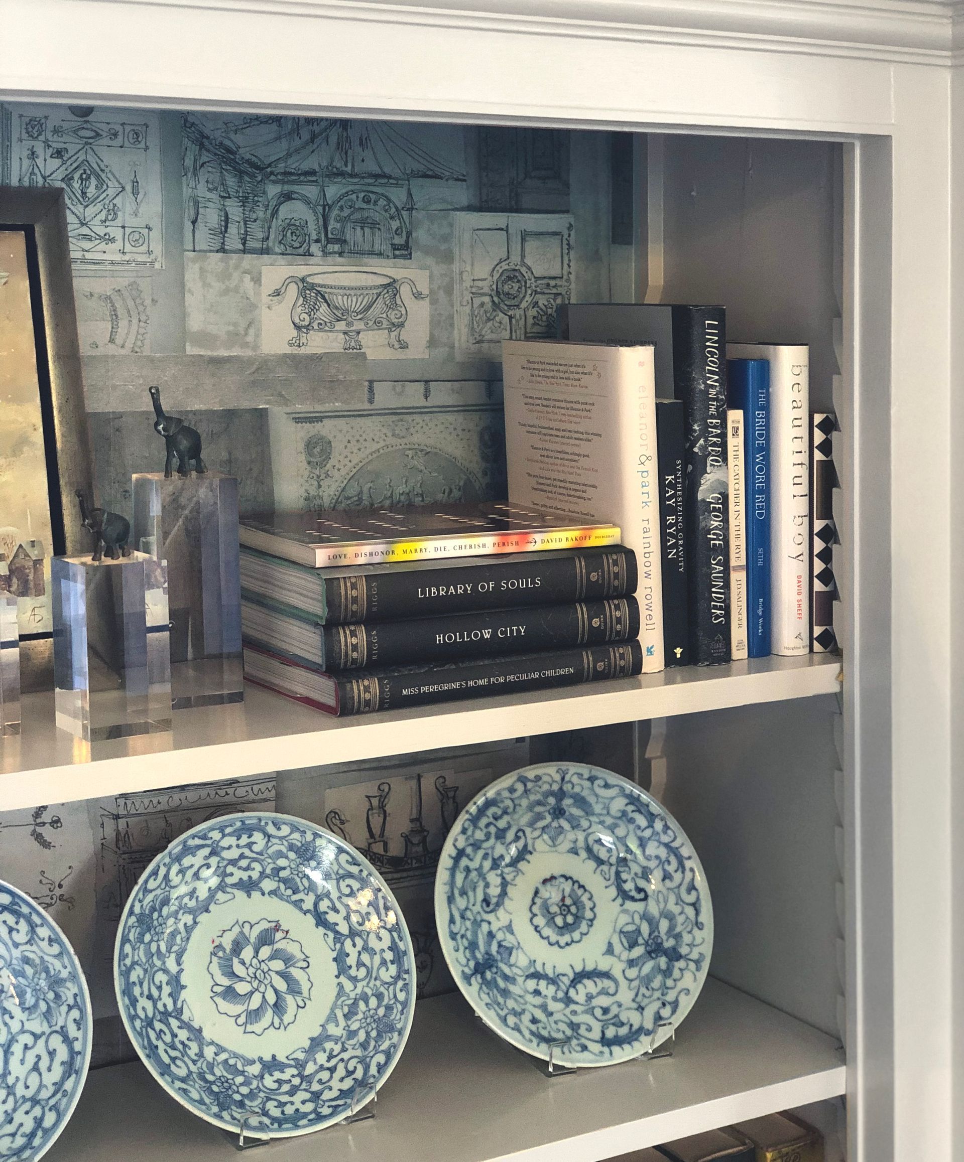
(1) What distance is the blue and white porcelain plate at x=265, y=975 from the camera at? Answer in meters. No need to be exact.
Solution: It's 1.32 meters away.
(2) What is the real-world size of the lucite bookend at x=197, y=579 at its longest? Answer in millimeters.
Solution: Probably 146 millimeters.
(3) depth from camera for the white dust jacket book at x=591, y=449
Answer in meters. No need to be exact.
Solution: Roughly 1.33 meters from the viewpoint.
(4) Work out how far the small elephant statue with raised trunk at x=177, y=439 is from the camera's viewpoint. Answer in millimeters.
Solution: The depth is 1255 millimeters.
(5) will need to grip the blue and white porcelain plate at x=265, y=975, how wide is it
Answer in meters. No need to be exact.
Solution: My estimate is 0.22 meters.
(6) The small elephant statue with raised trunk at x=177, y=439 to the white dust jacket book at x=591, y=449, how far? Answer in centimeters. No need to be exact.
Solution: Around 28 centimeters, point to point.
